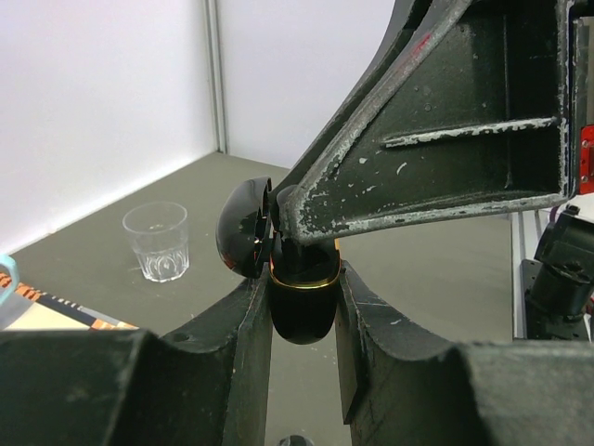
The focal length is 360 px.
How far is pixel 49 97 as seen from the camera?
0.578 metres

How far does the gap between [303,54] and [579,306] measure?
674mm

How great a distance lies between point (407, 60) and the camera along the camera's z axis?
98mm

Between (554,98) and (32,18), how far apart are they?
691mm

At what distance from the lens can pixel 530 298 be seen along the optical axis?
0.488 m

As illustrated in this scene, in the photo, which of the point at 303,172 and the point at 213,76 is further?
the point at 213,76

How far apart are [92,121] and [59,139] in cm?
6.8

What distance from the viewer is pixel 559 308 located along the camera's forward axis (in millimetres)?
457

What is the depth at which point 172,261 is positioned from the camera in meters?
0.505

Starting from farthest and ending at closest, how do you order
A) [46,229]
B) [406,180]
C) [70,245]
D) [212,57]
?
[212,57] → [46,229] → [70,245] → [406,180]

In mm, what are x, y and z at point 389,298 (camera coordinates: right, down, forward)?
(121, 104, 501)

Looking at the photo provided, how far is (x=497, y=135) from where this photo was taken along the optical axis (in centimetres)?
10.7

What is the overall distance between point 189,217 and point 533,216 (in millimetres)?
664

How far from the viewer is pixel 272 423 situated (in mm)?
349

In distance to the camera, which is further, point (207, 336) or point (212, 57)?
point (212, 57)

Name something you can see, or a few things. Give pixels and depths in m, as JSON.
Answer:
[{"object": "glossy charging case", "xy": [302, 316], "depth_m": 0.118}]

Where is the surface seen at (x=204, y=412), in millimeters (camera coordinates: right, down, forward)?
(-16, 30, 58)

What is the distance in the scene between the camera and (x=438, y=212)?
105mm
